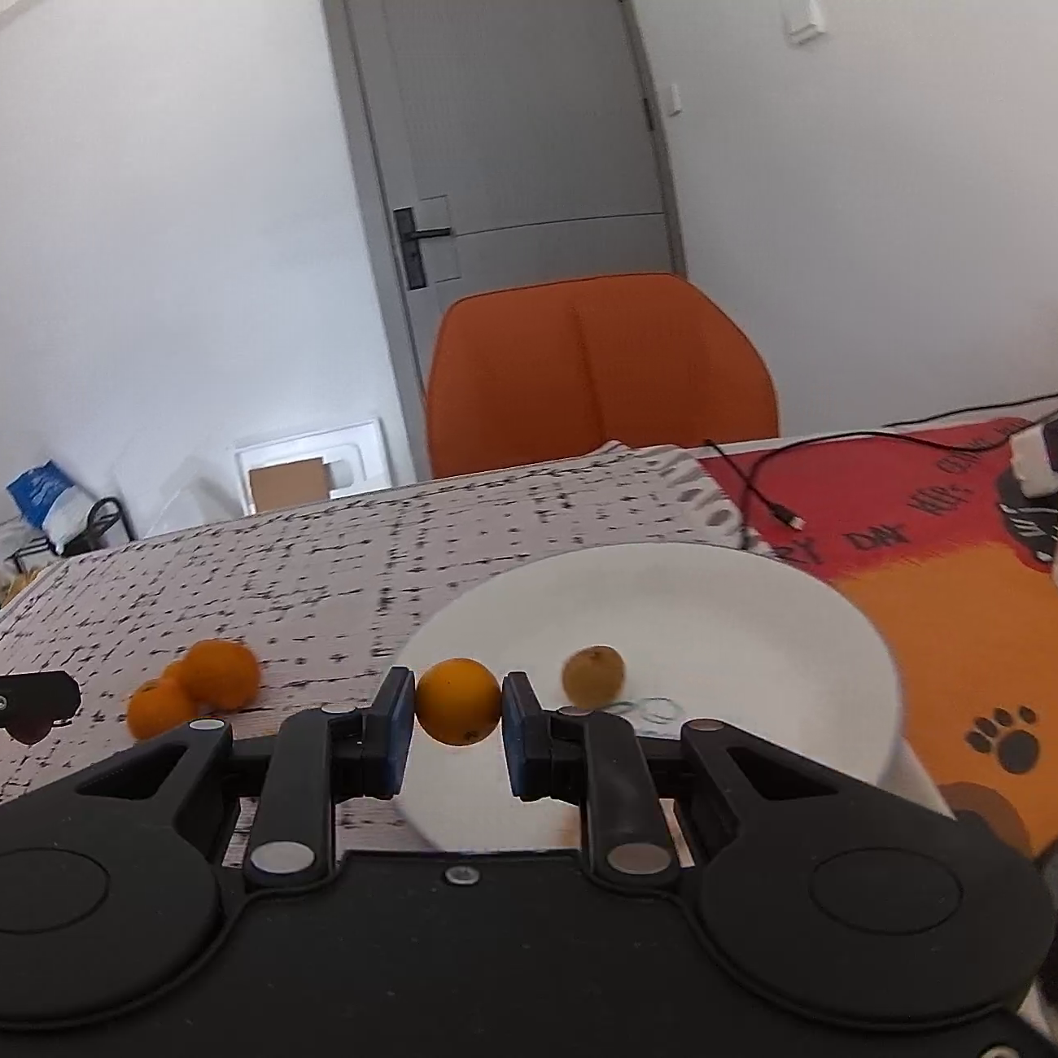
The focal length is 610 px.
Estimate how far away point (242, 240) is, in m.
1.521
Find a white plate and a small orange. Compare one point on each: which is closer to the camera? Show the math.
White plate: pixel (736, 637), depth ≈ 25.7 cm
Small orange: pixel (456, 699), depth ≈ 12.3 cm
Depths: 12.3 < 25.7
Closer: small orange
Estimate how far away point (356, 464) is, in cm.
177.9
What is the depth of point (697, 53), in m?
1.019
